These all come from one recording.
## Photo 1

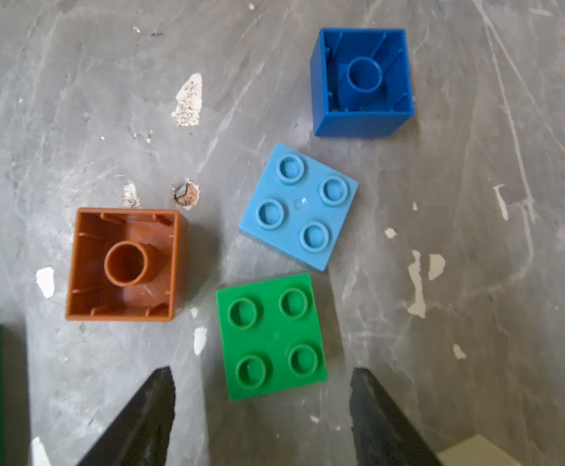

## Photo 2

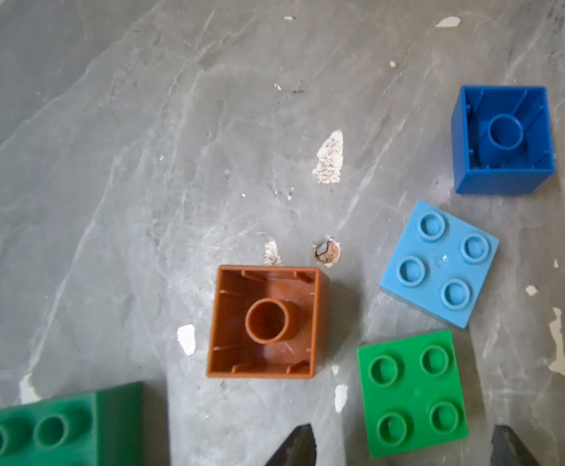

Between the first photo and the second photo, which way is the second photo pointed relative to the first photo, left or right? left
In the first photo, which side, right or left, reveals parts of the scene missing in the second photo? right
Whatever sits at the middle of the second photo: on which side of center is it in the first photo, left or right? left
